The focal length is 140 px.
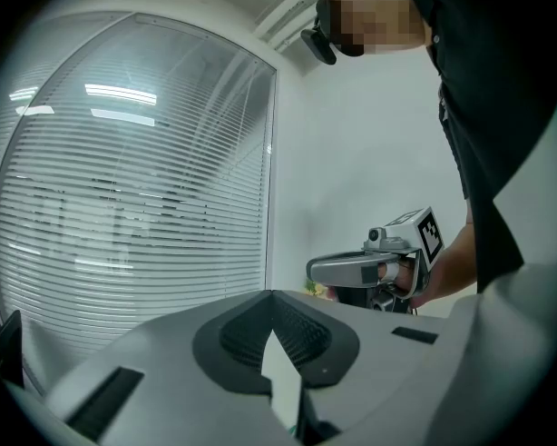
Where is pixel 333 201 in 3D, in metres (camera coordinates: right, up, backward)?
(0.278, 0.110, -0.662)

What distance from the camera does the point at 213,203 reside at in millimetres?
447

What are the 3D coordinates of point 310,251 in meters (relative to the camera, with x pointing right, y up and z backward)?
(0.172, -0.151, -0.714)

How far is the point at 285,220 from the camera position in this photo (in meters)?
0.61

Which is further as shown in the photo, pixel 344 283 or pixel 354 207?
pixel 354 207

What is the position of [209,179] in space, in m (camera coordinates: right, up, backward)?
(-0.244, 0.154, -0.440)

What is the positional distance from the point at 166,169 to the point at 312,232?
698 millimetres

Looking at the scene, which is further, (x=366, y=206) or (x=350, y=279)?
(x=366, y=206)

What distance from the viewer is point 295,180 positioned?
68.5 cm

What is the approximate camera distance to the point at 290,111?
73.2cm

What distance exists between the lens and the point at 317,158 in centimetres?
74.6

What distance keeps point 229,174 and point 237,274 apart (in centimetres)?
38.1

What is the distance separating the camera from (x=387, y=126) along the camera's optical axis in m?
0.48

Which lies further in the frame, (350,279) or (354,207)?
(354,207)

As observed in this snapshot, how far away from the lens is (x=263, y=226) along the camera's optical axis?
0.56 m

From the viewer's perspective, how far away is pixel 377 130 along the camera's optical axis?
0.51m

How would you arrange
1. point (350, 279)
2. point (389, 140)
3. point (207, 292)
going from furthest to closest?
point (389, 140) → point (207, 292) → point (350, 279)

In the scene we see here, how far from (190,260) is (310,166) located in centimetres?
76.7

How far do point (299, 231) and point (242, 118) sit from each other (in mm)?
611

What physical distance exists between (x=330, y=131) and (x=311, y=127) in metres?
0.17

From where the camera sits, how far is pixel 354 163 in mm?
596

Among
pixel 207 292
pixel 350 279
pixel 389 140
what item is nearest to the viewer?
pixel 350 279

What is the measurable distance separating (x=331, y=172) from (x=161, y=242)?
791 millimetres
